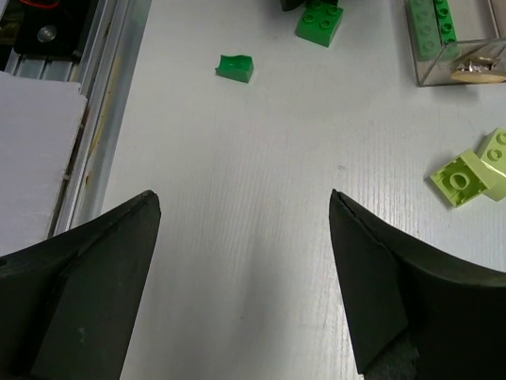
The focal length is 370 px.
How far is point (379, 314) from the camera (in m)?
0.089
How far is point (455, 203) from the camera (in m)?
0.286
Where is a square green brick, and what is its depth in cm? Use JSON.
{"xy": [465, 177], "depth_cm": 27.3}
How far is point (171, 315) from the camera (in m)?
0.290
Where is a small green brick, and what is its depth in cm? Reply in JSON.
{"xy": [320, 19], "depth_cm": 33.5}
